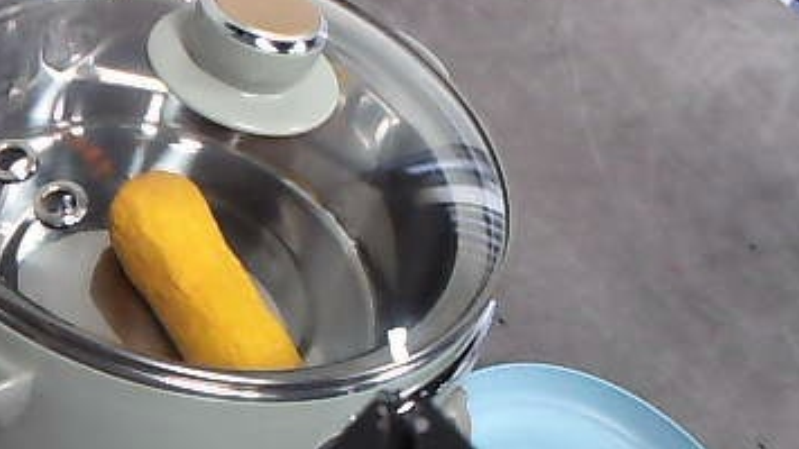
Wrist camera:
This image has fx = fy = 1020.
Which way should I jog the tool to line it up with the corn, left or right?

left

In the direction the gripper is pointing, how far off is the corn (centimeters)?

26.0 cm

